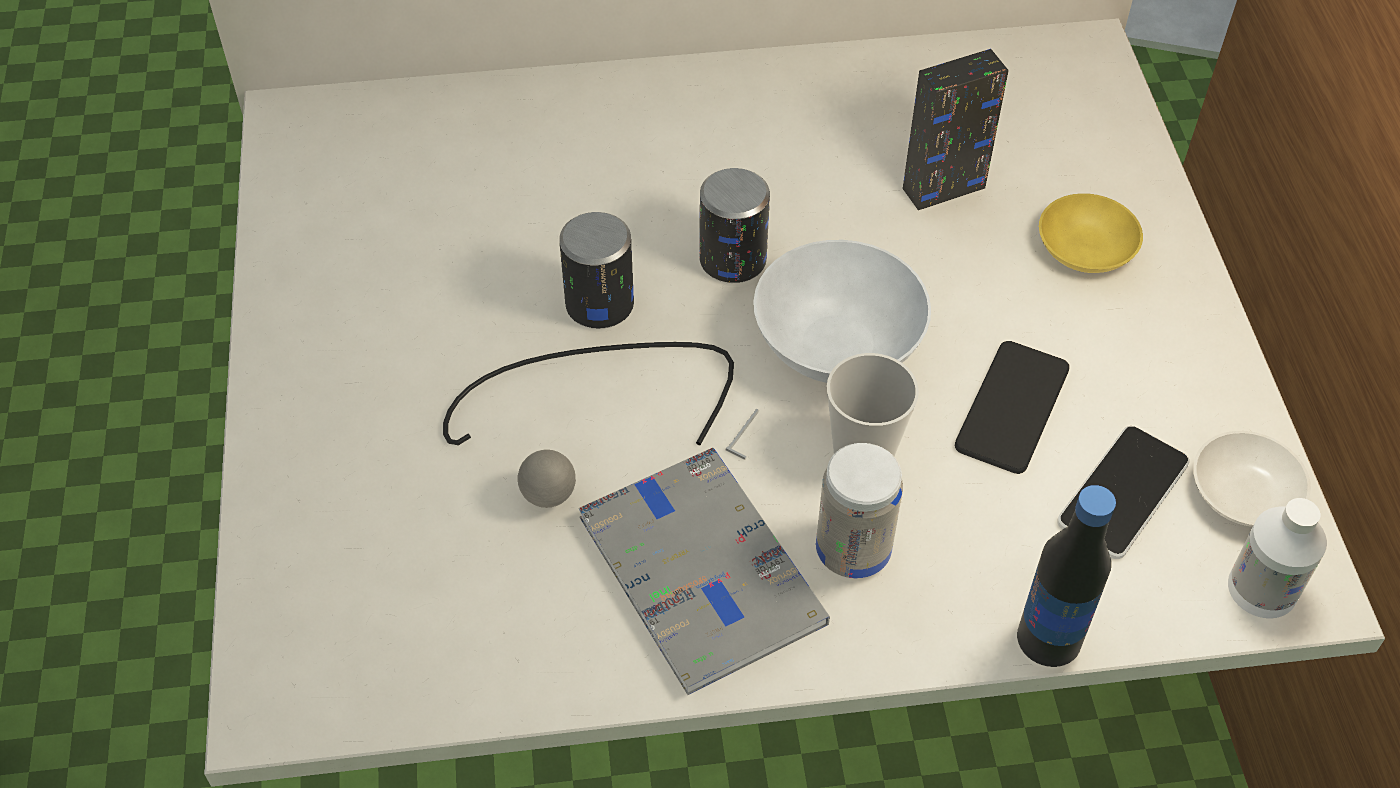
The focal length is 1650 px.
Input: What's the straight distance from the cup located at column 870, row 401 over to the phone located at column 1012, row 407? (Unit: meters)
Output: 0.15 metres.
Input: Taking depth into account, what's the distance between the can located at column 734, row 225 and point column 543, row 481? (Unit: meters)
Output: 0.35 metres.
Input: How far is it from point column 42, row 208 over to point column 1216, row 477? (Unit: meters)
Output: 2.22 metres.
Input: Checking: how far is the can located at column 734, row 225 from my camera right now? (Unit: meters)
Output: 1.73 metres.
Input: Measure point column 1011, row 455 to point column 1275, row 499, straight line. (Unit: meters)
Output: 0.26 metres.
